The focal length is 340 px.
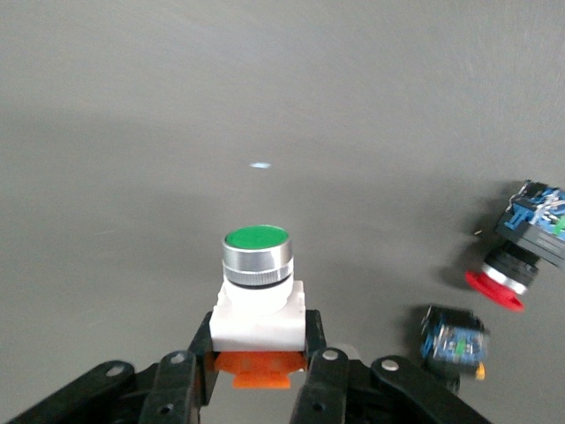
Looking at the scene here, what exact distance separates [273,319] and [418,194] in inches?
5.62

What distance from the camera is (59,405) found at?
0.095 m

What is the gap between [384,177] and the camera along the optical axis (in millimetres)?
221

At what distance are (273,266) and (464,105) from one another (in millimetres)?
162

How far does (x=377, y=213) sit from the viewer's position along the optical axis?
0.752 feet

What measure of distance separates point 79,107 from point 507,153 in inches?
10.85

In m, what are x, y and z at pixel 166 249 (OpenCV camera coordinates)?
(-0.088, 0.025, 0.253)

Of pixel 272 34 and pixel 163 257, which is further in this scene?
pixel 163 257

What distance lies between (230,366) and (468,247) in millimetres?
180

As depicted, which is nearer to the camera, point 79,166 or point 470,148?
point 470,148

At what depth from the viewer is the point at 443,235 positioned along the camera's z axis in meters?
0.230

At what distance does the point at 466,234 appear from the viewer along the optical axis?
22.9cm

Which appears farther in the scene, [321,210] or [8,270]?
[8,270]

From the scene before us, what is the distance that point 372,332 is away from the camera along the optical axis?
0.260 m

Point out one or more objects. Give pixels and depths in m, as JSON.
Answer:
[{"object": "green button", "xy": [257, 291], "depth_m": 0.122}]

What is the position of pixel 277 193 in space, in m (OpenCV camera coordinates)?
(-0.005, -0.015, 0.231)

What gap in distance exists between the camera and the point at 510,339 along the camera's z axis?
0.830ft

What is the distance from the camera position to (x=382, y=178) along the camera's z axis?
0.222 m
